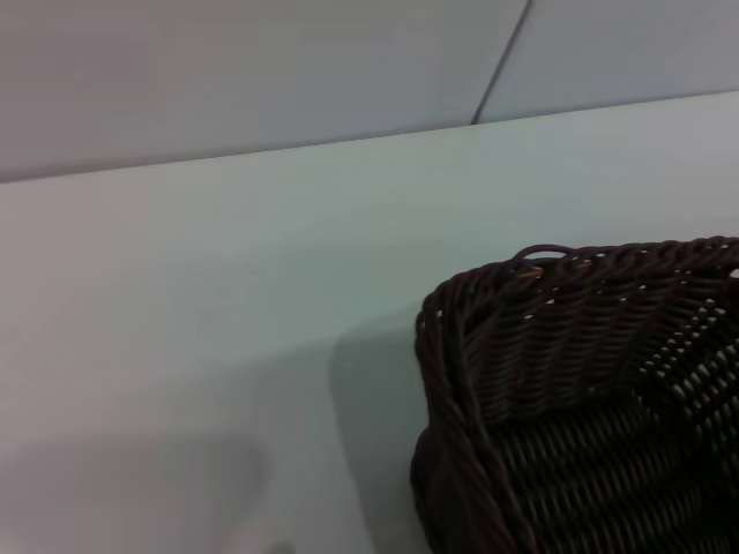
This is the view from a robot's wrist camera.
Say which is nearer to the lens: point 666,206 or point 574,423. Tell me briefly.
Should be point 574,423.
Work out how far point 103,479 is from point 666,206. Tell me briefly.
approx 399 mm
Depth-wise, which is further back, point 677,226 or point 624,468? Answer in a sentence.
My answer is point 677,226.
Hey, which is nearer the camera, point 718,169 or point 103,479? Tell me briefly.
Point 103,479, it seems.
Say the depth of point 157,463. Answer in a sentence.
Its depth is about 319 mm.
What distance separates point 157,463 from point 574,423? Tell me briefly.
About 209 mm, straight-line.
